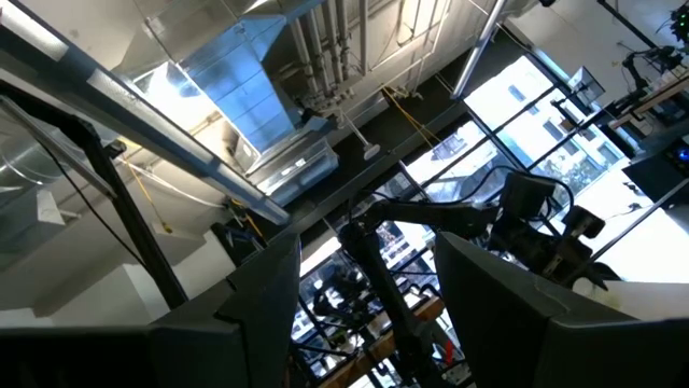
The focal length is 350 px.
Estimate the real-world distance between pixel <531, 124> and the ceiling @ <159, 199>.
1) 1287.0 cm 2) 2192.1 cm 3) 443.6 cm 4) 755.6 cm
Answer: 3
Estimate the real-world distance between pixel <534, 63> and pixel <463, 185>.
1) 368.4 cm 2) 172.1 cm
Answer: 2
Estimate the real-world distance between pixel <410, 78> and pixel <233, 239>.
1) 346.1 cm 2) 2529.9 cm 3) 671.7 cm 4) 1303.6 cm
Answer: 1
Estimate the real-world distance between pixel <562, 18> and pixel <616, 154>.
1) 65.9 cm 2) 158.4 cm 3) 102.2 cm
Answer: 2
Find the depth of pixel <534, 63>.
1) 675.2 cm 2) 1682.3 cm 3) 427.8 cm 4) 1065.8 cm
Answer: 3
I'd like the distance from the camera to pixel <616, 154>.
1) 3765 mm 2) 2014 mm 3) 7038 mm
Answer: 1
